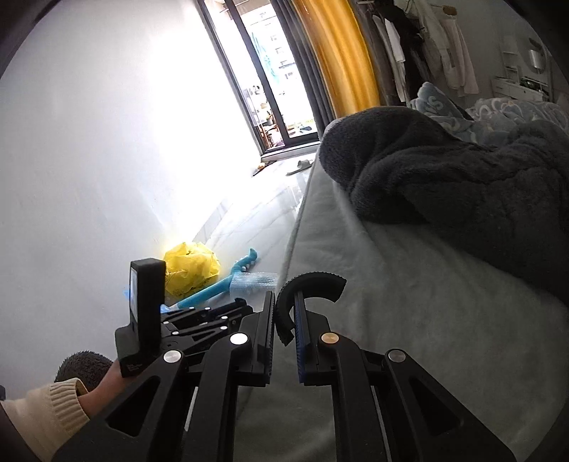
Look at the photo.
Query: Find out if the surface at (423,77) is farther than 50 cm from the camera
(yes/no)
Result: yes
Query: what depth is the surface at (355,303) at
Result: ~24.0 cm
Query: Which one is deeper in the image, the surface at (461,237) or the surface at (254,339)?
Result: the surface at (461,237)
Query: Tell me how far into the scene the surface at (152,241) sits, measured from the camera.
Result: ~102.1 cm
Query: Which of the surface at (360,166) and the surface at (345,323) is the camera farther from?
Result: the surface at (360,166)
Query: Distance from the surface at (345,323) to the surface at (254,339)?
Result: ~17.2 cm
